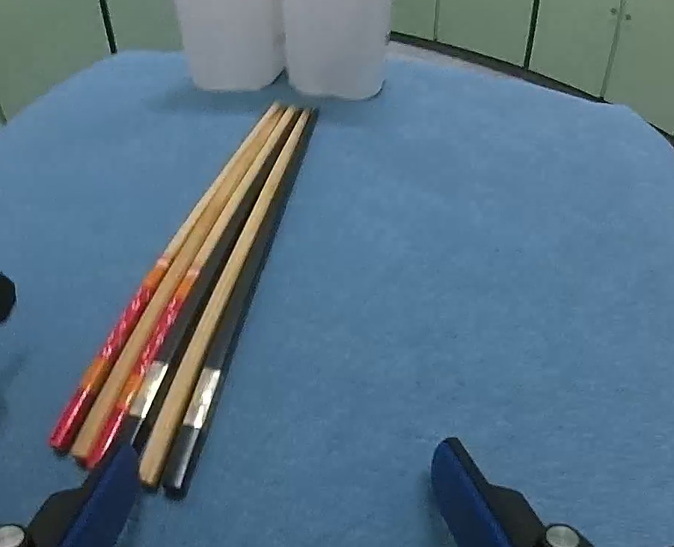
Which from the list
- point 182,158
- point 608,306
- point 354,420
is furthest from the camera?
point 182,158

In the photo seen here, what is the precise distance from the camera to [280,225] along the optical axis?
19.8cm

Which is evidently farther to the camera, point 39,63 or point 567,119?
point 39,63

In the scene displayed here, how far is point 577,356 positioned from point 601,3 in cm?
196.2

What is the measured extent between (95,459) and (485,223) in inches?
7.24

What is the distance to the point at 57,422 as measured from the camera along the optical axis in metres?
0.124

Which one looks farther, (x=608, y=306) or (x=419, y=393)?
(x=608, y=306)

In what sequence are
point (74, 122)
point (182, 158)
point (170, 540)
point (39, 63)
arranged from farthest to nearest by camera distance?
point (39, 63)
point (74, 122)
point (182, 158)
point (170, 540)

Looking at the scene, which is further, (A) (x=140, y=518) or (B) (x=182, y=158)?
(B) (x=182, y=158)

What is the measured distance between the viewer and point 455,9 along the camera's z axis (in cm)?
184.1

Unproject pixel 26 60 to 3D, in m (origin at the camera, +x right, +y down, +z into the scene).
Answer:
(-0.895, -0.681, 1.037)

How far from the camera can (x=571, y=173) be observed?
0.812 ft

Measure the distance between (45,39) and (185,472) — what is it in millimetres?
1477

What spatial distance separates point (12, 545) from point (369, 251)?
0.159m

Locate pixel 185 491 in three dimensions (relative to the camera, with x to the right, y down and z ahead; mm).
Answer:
(-42, 61, 113)

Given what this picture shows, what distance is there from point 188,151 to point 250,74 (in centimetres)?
9.4

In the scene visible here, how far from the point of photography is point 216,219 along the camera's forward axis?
19.5cm

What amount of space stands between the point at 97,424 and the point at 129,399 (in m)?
0.013

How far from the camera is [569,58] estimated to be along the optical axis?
164.3cm

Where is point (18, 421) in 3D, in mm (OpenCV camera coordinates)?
(-109, 48, 123)

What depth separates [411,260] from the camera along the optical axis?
7.23 inches

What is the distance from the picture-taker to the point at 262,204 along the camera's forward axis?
0.658 ft

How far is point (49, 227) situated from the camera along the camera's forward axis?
0.199 metres
